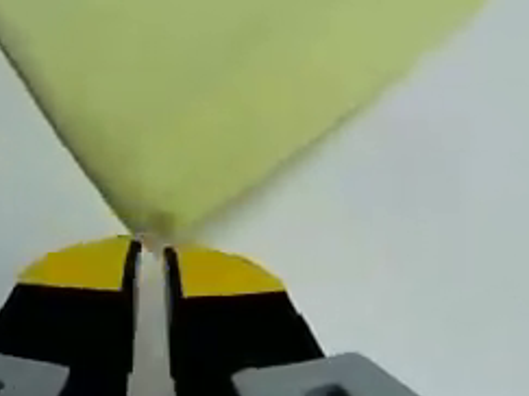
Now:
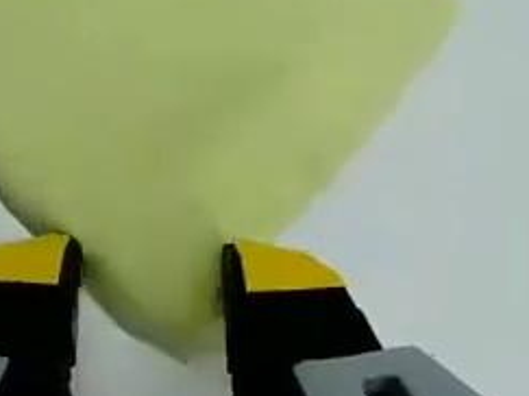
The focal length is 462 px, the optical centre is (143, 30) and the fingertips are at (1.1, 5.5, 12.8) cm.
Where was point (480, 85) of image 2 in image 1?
[497, 63]
